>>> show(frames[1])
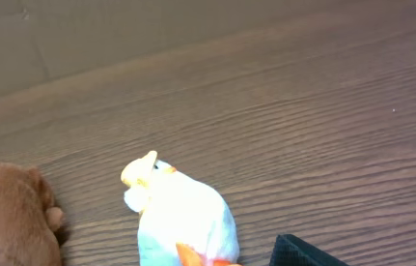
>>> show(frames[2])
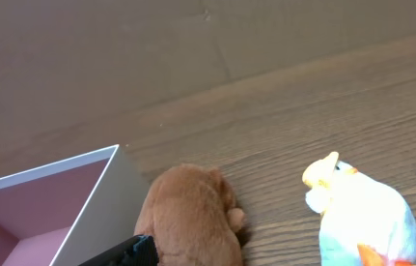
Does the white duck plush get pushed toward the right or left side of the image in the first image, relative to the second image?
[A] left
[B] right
[A] left
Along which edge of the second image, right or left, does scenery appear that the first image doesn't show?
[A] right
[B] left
[B] left
